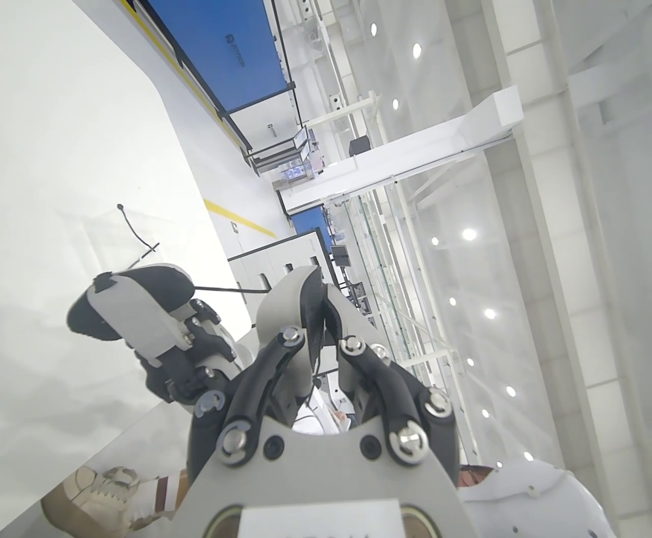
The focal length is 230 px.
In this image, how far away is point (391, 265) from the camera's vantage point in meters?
4.53

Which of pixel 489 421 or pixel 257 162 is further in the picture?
pixel 489 421

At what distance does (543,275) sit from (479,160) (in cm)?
170.6

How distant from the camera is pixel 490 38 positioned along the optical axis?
109.27 inches

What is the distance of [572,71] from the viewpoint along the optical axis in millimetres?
2503

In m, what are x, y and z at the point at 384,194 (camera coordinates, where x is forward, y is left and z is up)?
(4.359, -1.249, 1.534)

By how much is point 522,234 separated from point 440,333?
2.17 meters

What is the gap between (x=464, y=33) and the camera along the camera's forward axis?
2.78m

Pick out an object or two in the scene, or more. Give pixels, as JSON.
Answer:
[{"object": "zip tie", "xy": [228, 289]}]

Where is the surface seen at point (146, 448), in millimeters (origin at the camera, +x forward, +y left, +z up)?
(646, 494, -497)

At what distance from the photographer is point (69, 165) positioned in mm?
242

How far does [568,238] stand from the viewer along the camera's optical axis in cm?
263.3

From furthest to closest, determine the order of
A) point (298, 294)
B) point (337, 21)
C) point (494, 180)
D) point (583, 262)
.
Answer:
1. point (337, 21)
2. point (494, 180)
3. point (583, 262)
4. point (298, 294)

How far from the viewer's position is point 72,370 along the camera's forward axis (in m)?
0.19

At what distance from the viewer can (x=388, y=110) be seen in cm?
372.1

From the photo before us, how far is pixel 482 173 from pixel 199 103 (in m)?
3.40

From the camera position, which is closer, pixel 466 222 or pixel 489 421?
pixel 466 222

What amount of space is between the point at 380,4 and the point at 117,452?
5.40 metres
